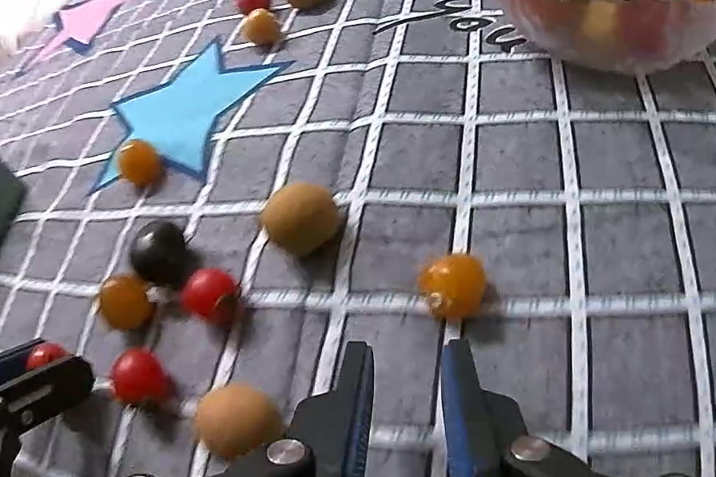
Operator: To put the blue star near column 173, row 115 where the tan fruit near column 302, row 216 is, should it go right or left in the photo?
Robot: right
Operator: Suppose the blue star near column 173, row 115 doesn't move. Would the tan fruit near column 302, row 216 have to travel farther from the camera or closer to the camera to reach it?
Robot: farther
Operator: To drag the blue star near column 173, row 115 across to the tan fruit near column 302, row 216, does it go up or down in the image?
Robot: down
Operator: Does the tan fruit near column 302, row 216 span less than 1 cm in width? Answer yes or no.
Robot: no
